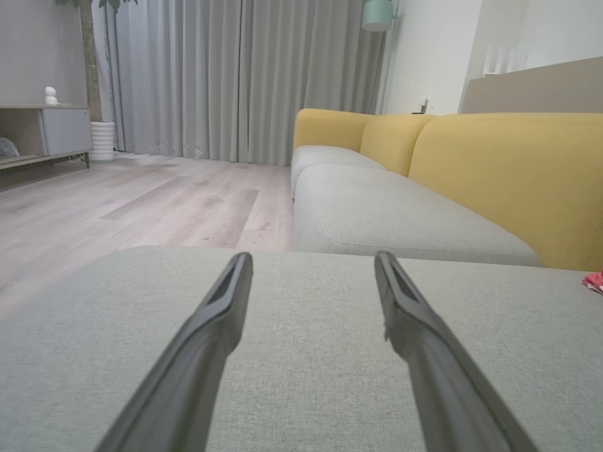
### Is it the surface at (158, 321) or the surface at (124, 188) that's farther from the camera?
surface at (124, 188)

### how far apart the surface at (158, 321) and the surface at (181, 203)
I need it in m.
1.75

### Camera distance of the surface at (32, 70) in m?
2.29

